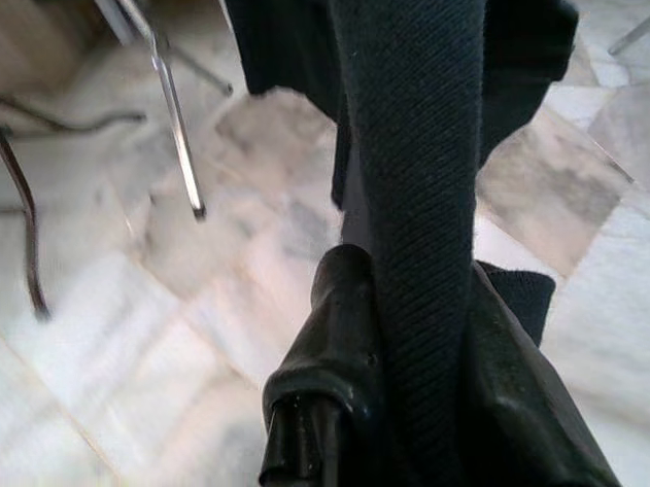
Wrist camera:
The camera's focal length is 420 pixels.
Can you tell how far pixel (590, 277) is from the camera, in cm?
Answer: around 78.2 centimetres
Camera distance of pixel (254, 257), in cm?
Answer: around 89.9 centimetres
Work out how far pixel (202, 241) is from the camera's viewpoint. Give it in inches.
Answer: around 37.1 inches
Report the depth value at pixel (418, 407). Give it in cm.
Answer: around 5.8 centimetres
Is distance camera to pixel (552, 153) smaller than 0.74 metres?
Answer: no
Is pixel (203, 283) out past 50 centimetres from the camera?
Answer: yes
